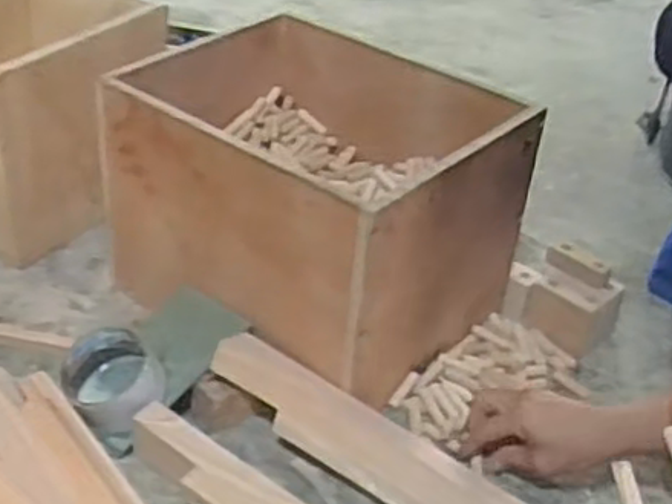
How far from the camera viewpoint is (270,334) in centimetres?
85.5

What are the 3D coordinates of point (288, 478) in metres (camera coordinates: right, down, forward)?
(-0.040, 0.192, 0.801)

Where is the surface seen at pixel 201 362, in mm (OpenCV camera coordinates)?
(-119, 97, 834)

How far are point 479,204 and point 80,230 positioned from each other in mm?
475

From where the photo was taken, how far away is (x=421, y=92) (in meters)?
0.994

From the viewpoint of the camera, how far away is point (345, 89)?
1.054 metres

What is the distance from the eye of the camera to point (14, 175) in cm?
96.0

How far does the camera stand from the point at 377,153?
1054mm

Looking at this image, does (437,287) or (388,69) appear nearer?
(437,287)

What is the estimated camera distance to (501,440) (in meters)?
0.811

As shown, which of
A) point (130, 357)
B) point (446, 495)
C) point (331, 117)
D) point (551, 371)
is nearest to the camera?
point (446, 495)

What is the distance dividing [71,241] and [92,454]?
405 mm

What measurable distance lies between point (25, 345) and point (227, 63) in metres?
0.371

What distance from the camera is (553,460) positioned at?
2.585 ft

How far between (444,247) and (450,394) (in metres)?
0.139

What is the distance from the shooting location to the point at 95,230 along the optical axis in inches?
42.69

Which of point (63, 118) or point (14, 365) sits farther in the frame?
point (63, 118)

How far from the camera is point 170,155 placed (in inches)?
33.43

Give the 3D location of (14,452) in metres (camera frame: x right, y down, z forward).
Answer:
(-0.241, 0.150, 0.694)

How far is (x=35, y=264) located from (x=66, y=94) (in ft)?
0.639

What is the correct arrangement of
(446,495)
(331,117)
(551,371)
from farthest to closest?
(331,117), (551,371), (446,495)

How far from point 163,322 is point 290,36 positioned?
373 millimetres

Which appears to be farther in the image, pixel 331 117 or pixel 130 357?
pixel 331 117
